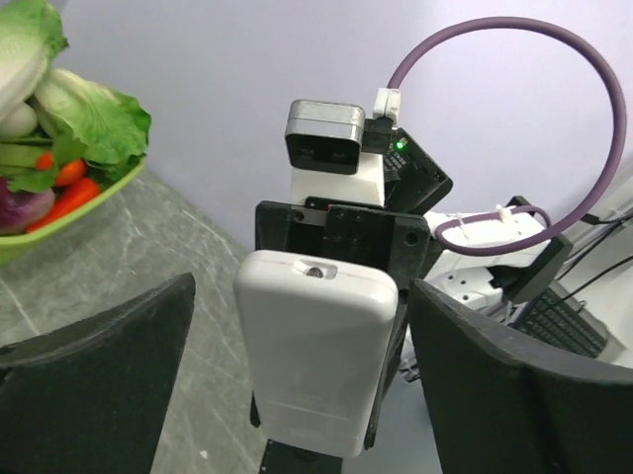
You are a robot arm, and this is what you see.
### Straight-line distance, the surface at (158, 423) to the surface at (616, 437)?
114 mm

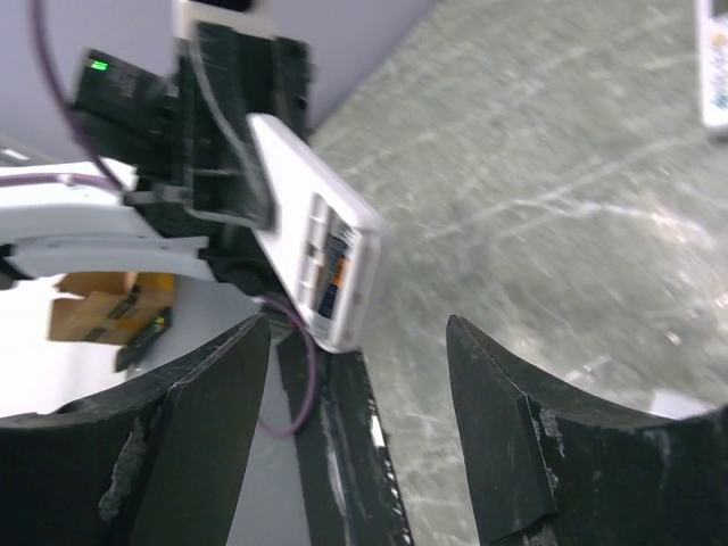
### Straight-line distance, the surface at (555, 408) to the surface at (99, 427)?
67 mm

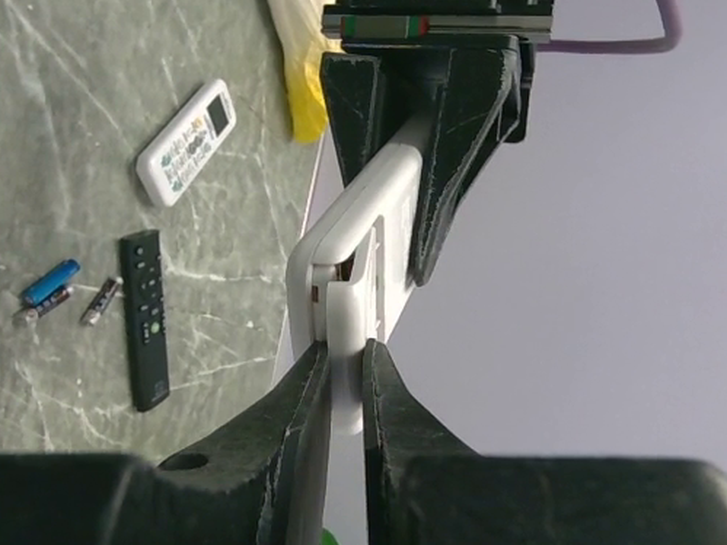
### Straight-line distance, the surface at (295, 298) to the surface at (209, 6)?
460 mm

